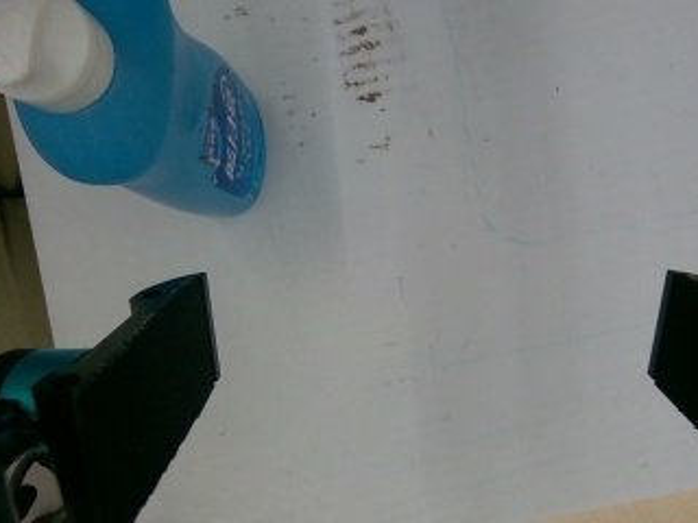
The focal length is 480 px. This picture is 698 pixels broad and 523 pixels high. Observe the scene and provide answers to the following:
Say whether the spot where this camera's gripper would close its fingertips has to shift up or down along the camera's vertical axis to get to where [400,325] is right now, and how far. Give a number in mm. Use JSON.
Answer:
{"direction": "down", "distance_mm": 38}

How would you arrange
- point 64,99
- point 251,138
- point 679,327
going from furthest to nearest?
1. point 251,138
2. point 64,99
3. point 679,327

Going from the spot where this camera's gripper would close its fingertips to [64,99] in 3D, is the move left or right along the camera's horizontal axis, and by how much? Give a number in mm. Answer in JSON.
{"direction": "left", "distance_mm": 98}

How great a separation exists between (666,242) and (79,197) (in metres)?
0.40

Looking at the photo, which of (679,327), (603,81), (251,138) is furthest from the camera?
(603,81)

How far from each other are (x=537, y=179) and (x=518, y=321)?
0.10 metres

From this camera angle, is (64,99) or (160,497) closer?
(64,99)

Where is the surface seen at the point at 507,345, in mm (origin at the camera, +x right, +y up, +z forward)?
(110, -58, 323)

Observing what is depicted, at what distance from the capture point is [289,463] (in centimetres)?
32.9

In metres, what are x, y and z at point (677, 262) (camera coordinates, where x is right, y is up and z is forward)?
(0.233, -0.001, 0.319)

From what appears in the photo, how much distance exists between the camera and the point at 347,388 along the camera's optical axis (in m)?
0.33

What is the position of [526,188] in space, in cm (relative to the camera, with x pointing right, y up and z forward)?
(12.3, 5.0, 31.9)

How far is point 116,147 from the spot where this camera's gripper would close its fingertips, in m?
0.12

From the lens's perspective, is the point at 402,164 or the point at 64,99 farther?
the point at 402,164

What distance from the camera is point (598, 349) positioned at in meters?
0.32

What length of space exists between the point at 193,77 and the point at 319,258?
0.15 metres

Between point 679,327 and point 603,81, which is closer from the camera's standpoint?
point 679,327

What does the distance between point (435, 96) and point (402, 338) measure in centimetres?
16.7

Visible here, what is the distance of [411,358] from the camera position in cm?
32.5

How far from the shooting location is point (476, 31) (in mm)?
317

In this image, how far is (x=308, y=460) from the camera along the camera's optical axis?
32.9 centimetres

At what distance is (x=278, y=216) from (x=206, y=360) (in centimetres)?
23.3

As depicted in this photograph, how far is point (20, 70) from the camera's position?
0.413 ft

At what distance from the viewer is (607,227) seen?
1.046ft

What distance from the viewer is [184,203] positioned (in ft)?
0.79

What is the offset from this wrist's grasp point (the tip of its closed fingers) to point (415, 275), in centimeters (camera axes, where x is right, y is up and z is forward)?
(2.9, -0.3, 21.2)

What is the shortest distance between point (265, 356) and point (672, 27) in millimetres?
364
